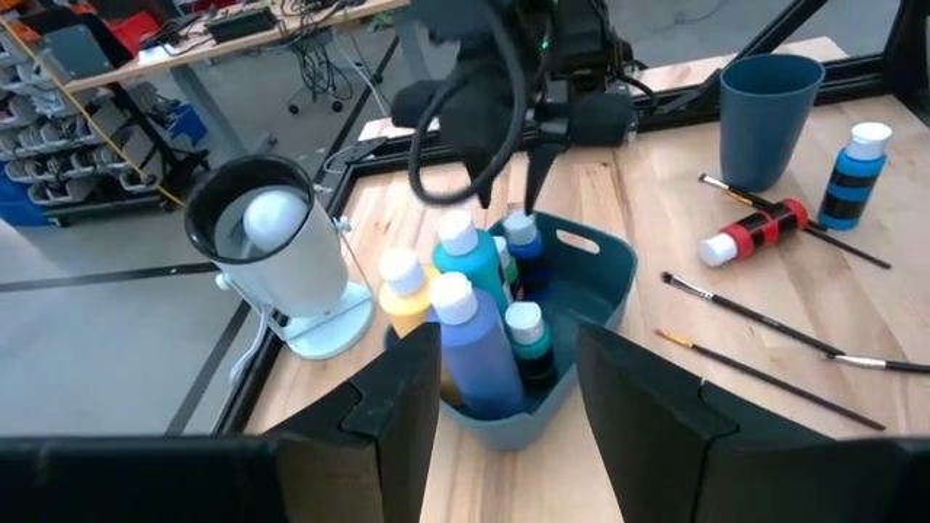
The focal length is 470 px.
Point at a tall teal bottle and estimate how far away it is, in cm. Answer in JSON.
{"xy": [467, 249], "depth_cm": 34.3}
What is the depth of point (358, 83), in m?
3.361
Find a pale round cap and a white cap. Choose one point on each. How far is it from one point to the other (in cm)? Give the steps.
Pale round cap: pixel (398, 268), depth: about 32.3 cm
White cap: pixel (454, 299), depth: about 29.6 cm
Offset in the image plane: about 4.4 cm
Depth offset = 32.3 - 29.6 = 2.7 cm
Total distance = sqrt(offset in the image plane^2 + depth offset^2) = sqrt(4.4^2 + 2.7^2) = 5.2 cm
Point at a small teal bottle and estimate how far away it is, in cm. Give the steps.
Pixel: (860, 159)
Opposite edges: (830, 229), (877, 123)
Span in the image = sqrt((877 - 830)^2 + (229 - 123)^2) = 116 px
True span: about 10.4 cm
Distance = focal length * true span / span in the image = 470 * 10.4 / 116 = 42.1 cm
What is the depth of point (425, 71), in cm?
248.0
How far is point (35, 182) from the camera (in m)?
2.680
